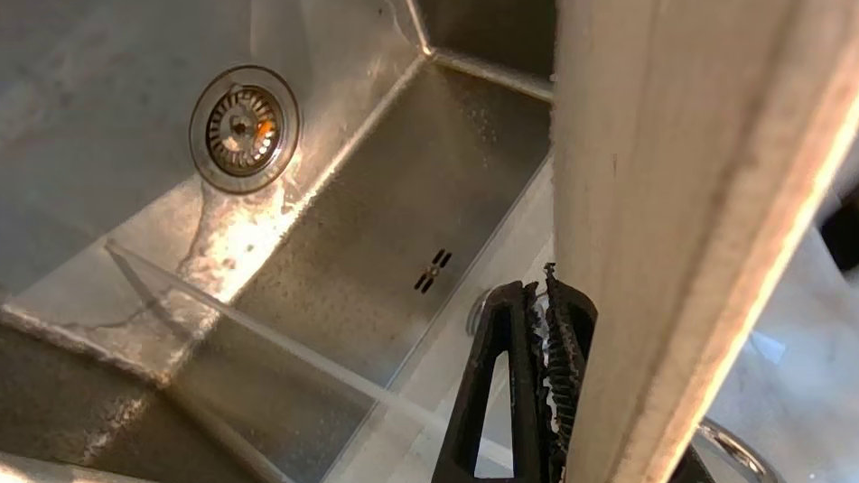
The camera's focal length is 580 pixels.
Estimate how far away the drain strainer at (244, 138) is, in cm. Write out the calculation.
Actual size: about 11.3 cm
Edges: (244, 66), (244, 192)
Size in pixels = 192 - 66 = 126 px
Depth = focal length * actual size / size in pixels = 580 * 11.3 / 126 = 52.0 cm
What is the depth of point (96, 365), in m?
0.50
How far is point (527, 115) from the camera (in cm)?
62.7
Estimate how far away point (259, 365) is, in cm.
56.3
